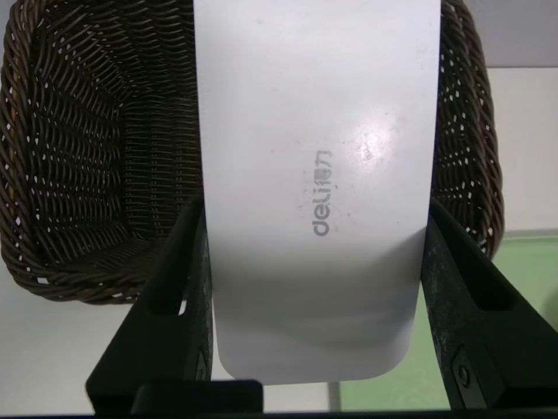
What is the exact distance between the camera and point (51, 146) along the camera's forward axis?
0.802 feet

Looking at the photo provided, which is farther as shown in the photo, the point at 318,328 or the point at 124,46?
the point at 124,46

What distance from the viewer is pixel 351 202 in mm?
110

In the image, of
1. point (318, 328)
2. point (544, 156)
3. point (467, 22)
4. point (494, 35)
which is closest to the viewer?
point (318, 328)

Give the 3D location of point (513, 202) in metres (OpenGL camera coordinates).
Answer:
(0.214, 0.006, -0.336)

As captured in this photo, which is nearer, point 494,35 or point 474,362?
point 474,362

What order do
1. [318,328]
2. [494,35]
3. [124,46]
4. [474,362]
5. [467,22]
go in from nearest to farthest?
[474,362], [318,328], [467,22], [124,46], [494,35]

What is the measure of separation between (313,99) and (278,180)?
2.4cm

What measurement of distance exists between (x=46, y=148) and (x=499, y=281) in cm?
26.0

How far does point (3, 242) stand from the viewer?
212 millimetres

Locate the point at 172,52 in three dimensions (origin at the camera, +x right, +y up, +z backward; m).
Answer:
(-0.082, 0.120, -0.288)

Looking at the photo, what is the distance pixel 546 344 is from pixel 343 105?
7.3 cm

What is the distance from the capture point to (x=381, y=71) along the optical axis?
0.102 metres

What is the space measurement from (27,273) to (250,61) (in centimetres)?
18.8

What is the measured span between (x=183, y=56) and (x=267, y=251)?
9.24 inches

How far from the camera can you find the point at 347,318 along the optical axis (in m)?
0.120

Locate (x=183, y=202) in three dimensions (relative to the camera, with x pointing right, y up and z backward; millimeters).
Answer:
(-78, 6, -312)

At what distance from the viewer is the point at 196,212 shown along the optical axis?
4.57 inches

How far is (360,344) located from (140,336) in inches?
2.91

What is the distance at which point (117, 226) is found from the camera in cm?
29.8

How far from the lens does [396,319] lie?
0.397 feet

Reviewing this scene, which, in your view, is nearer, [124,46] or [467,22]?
[467,22]

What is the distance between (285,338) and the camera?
0.399 feet
